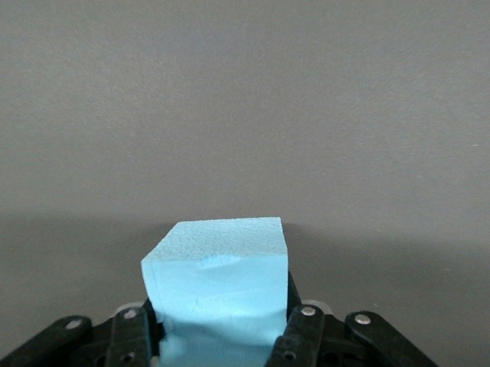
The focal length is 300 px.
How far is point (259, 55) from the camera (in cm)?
18.6
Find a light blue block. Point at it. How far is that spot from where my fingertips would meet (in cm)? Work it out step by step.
Where the fingertips would meet: pixel (228, 298), depth ≈ 16.4 cm
Light blue block: pixel (215, 275), depth ≈ 11.7 cm
Forward = object depth − fingertip depth = 11.7 − 16.4 = -4.7 cm
Right of the fingertips ≈ -0.2 cm
Down from the fingertips ≈ -2.7 cm
Straight-line distance = √(forward² + right² + down²) = √((-4.7)² + (-0.2)² + (-2.7)²) = 5.4 cm
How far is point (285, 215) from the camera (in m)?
0.19
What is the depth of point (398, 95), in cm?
18.8
